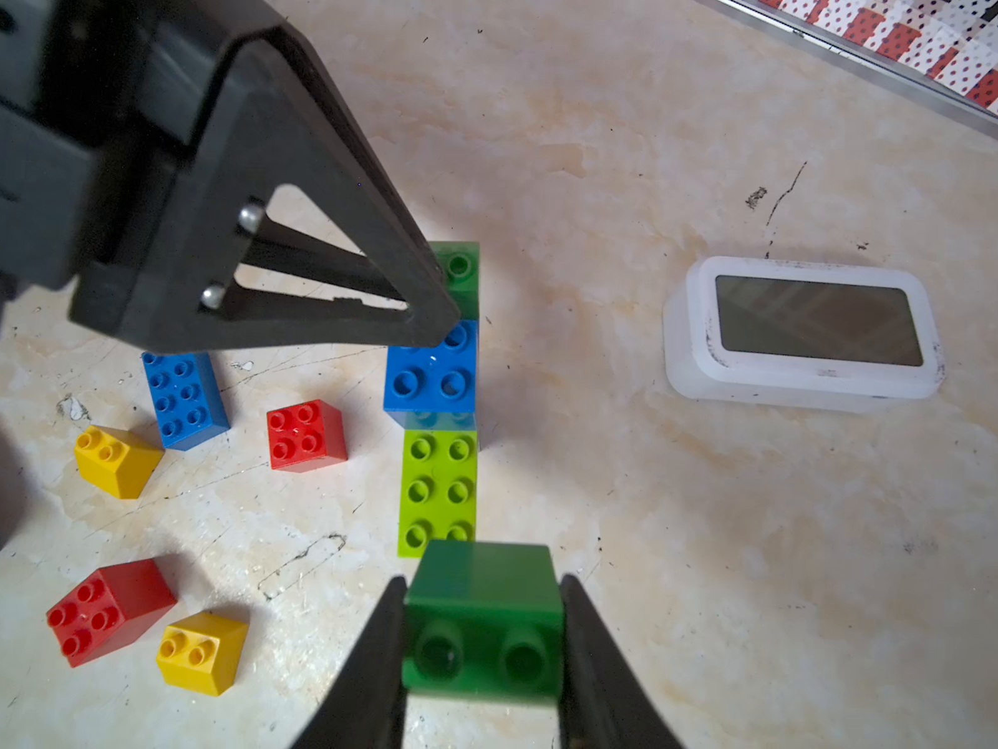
Query: I need the width of the green end brick seen at x=484, y=597.
Result: Approx. 31 millimetres.
Query: Range to the blue brick seen at x=188, y=407?
Result: Approx. 265 millimetres.
